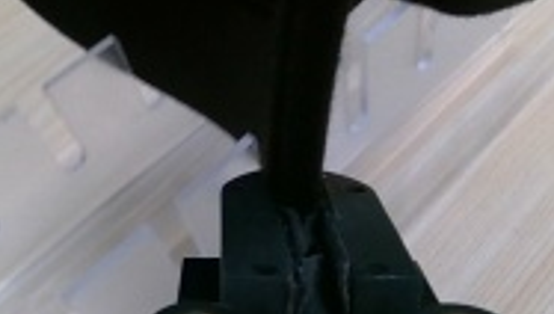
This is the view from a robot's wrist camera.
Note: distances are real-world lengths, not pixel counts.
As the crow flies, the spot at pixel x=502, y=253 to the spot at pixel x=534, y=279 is 0.014 m.
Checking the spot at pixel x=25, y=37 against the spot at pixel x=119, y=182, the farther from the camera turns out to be the spot at pixel x=25, y=37.
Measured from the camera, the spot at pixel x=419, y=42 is 0.241 m away.
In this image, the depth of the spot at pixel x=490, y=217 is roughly 0.243 m.
